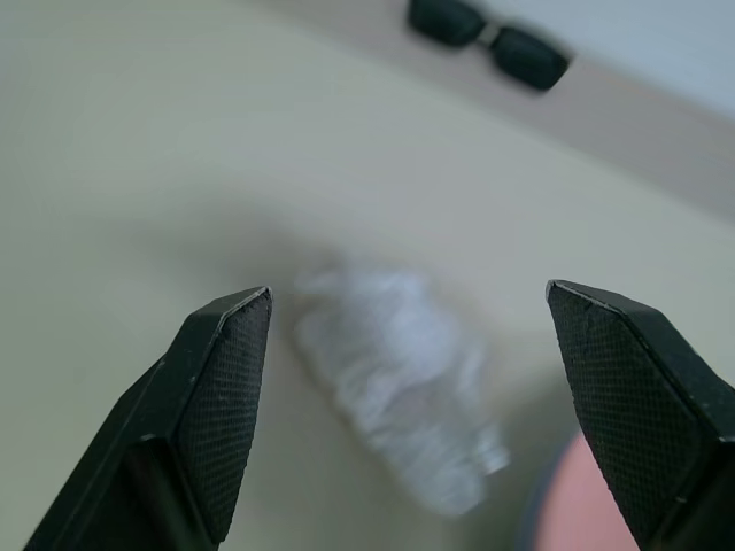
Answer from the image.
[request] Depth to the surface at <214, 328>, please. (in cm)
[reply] 7
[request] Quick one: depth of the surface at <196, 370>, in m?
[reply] 0.06
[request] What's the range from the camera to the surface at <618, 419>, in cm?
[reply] 7
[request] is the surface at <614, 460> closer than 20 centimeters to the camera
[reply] yep
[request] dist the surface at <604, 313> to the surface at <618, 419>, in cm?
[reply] 2
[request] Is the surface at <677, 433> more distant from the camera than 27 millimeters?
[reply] yep
